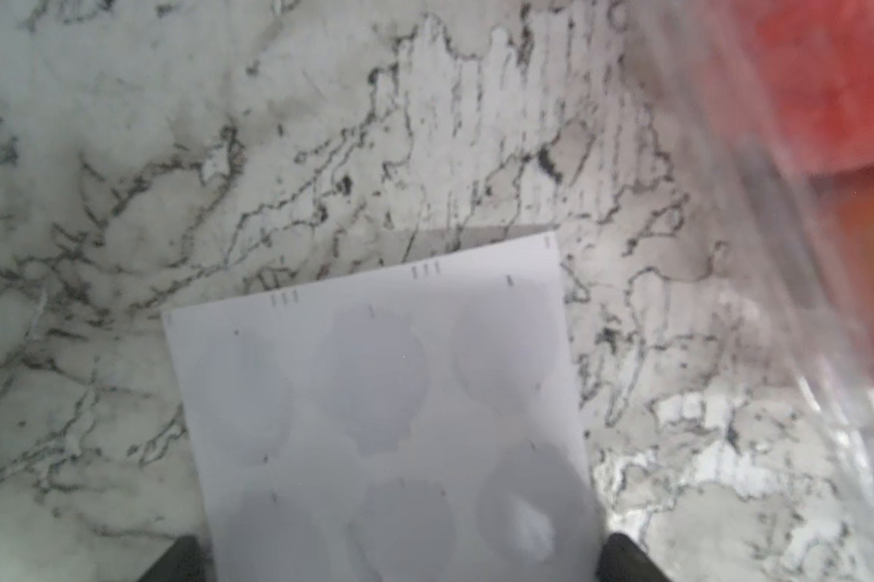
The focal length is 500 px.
In the left-right direction, the sticker sheet at pixel column 380, row 409 is displaced from the claw by 2 millimeters left.
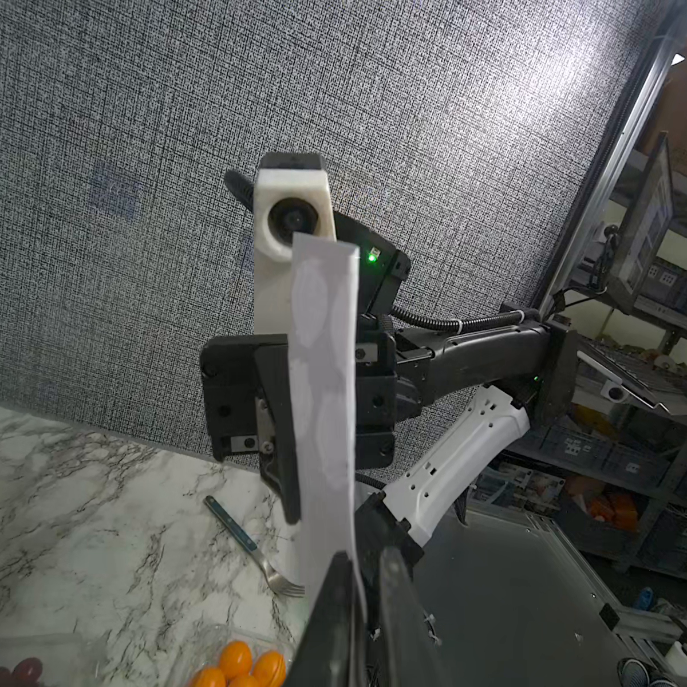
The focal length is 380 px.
In the left-right direction, the sheet at pixel column 324, row 387 is displaced from the claw by 7 millimeters left.
